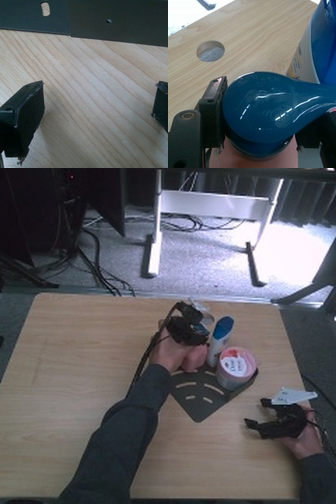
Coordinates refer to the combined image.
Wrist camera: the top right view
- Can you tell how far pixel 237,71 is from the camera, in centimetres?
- The camera is 25.6 cm from pixel 237,71.
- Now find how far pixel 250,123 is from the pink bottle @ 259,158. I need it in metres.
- roughly 0.027 m
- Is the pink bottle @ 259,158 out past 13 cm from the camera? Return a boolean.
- false
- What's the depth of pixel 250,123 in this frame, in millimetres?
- I'd estimate 72 mm.
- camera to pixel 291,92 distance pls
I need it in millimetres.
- The depth is 77 mm.
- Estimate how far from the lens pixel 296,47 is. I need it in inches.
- Around 11.3 in.
